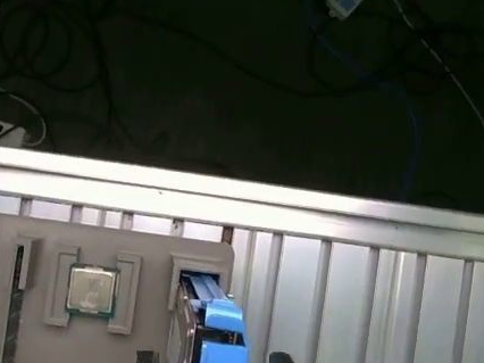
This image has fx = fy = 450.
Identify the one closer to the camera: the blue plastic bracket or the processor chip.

the blue plastic bracket

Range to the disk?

214 millimetres

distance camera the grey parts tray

320 millimetres

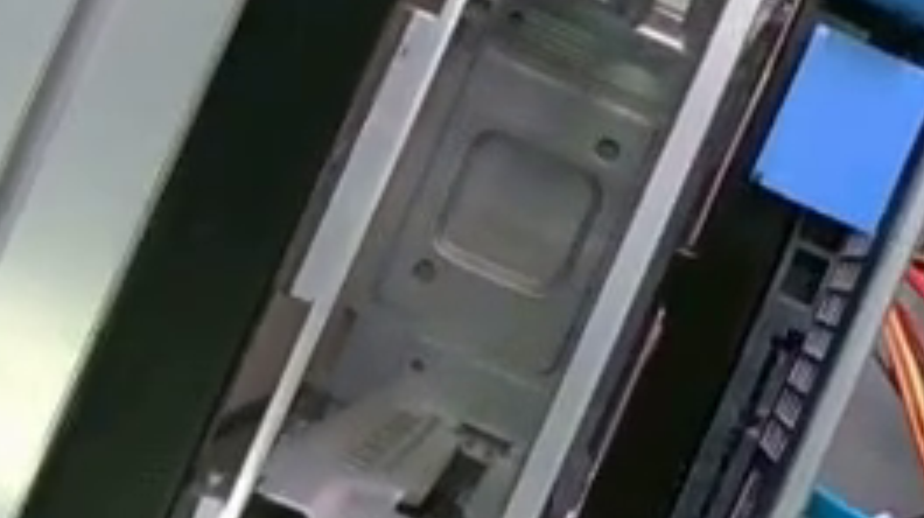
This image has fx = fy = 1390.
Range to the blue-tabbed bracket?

208 millimetres

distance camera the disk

211 millimetres

